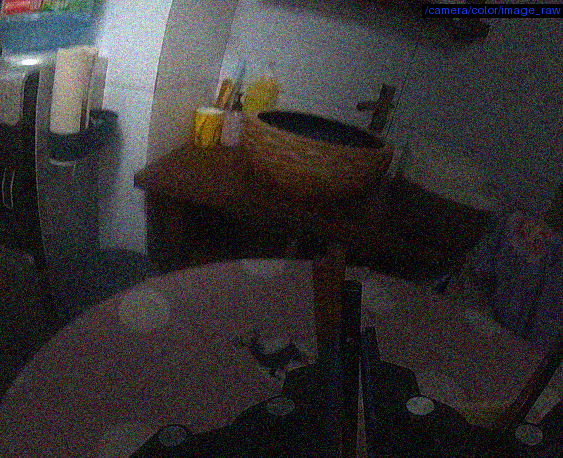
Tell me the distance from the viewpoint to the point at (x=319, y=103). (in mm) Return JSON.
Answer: {"value_mm": 1077}
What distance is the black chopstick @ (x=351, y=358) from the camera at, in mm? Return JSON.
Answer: {"value_mm": 115}
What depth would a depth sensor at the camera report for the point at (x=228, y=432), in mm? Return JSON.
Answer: {"value_mm": 71}
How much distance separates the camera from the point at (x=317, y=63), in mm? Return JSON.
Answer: {"value_mm": 1023}
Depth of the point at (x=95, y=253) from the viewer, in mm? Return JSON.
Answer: {"value_mm": 891}
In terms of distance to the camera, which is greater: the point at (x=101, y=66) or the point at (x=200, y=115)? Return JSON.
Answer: {"value": "point at (x=200, y=115)"}
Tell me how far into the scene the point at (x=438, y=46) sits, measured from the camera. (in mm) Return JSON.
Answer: {"value_mm": 917}
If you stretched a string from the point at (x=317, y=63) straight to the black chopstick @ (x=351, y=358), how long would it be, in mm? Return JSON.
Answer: {"value_mm": 1074}
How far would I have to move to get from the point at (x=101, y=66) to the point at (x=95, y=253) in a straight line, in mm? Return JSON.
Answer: {"value_mm": 492}
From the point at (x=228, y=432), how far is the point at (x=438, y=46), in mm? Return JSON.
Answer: {"value_mm": 1159}
